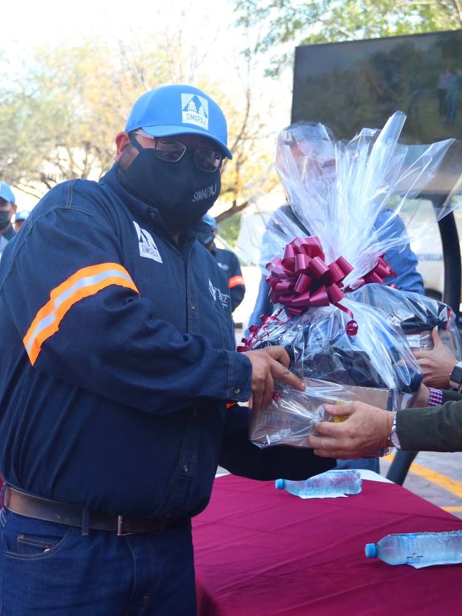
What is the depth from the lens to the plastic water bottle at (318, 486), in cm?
345.7
